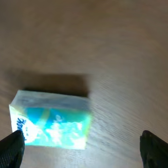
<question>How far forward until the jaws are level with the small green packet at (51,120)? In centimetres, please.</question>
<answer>3.4 cm.</answer>
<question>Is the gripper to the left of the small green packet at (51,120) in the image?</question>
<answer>No.</answer>
